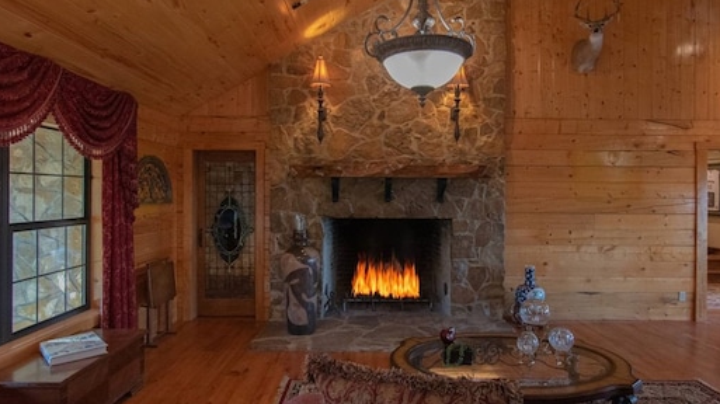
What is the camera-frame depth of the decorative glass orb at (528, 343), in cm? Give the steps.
Edges: (529, 330), (530, 359)
Actual span across the view: about 16.9 cm
Apparent span = sqrt((530 - 529)^2 + (359 - 330)^2) = 29 px
Focal length: about 500 px
Distance = focal length * actual span / apparent span = 500 * 16.9 / 29 = 291.4 cm
